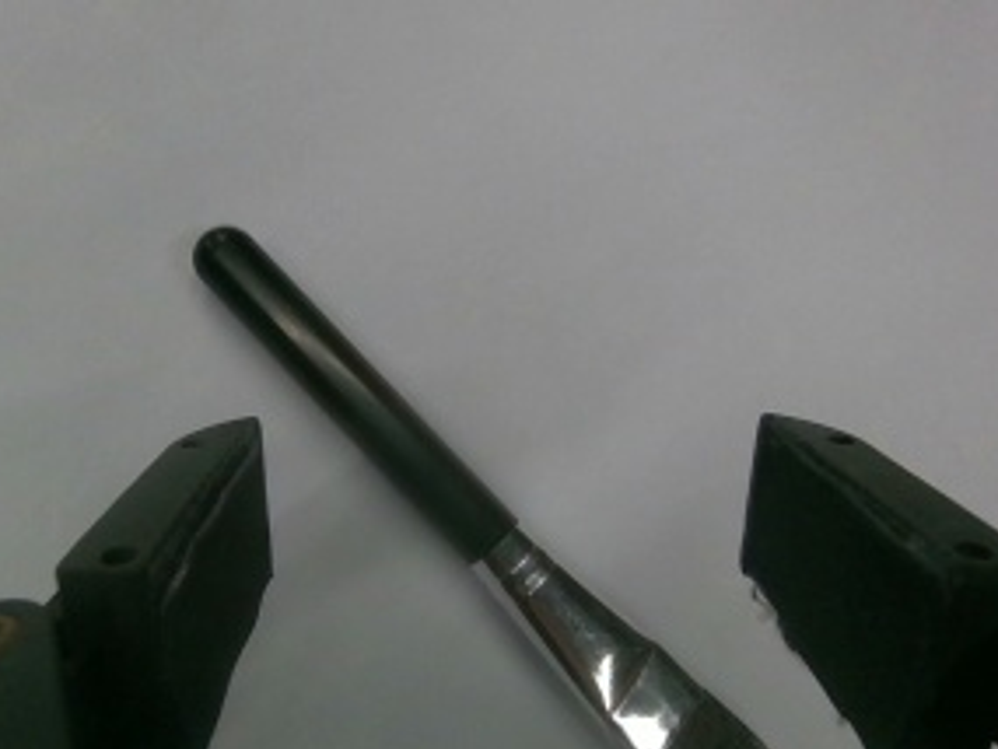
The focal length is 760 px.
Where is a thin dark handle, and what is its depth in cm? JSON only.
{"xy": [239, 271], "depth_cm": 13.0}
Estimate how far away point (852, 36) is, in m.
0.179
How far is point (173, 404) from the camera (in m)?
0.136
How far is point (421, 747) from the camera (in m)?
0.132
